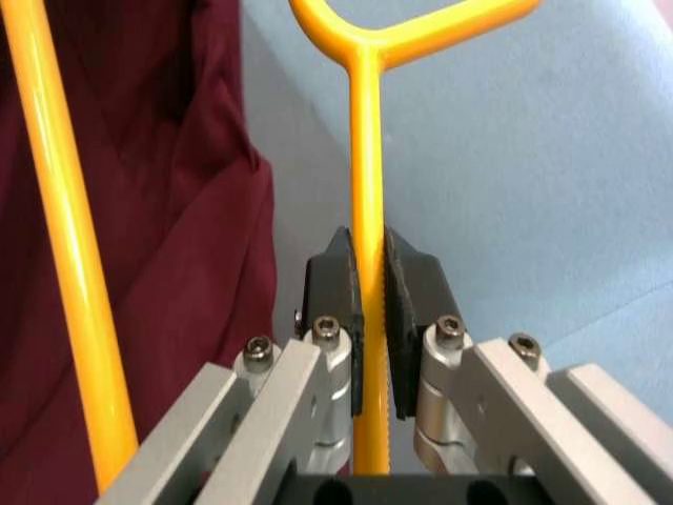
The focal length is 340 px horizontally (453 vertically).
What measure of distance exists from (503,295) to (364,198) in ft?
1.475

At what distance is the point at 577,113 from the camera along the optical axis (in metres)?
0.410

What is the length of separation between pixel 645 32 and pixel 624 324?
0.252m

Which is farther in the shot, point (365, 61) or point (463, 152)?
point (463, 152)

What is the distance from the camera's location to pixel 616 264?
42.4cm

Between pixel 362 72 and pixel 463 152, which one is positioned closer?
pixel 362 72

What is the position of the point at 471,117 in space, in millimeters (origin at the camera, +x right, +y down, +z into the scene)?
(190, -141, 465)

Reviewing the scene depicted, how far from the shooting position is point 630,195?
15.96 inches

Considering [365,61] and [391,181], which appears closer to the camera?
[365,61]

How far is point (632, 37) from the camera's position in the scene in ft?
1.241

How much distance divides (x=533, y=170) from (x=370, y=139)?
409mm

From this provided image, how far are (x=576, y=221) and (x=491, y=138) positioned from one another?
0.134 m

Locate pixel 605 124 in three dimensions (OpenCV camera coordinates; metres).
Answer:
(0.323, -0.116, 0.401)

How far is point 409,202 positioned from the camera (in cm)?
53.2

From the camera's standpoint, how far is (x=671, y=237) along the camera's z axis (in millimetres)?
397

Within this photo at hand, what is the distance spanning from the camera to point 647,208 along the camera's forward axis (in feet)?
1.316

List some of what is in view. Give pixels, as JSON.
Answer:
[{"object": "yellow hanger", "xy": [364, 158]}]

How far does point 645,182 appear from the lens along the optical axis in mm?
396
